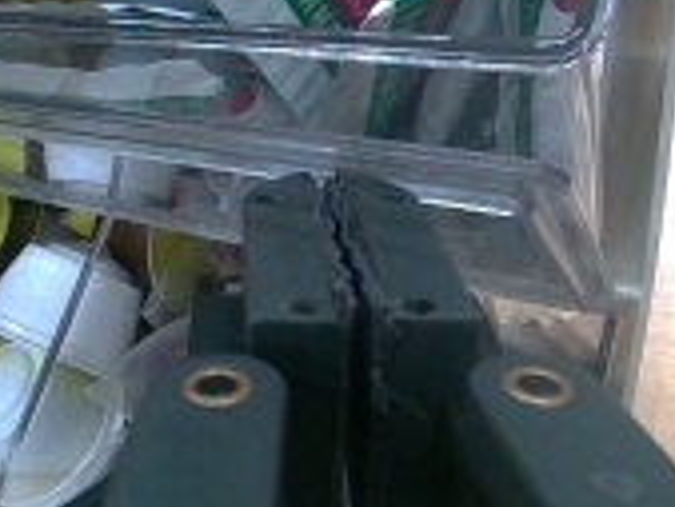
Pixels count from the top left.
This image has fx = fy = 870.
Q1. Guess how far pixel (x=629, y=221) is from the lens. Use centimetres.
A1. 15.7

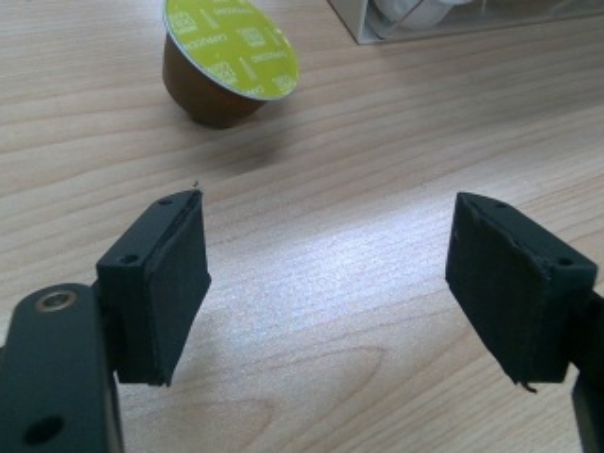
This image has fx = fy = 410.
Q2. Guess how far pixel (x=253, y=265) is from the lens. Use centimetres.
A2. 14.4

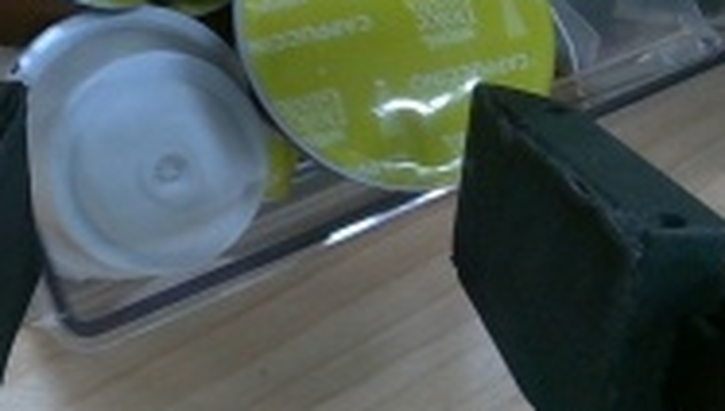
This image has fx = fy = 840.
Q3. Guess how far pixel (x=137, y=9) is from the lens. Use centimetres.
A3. 14.7

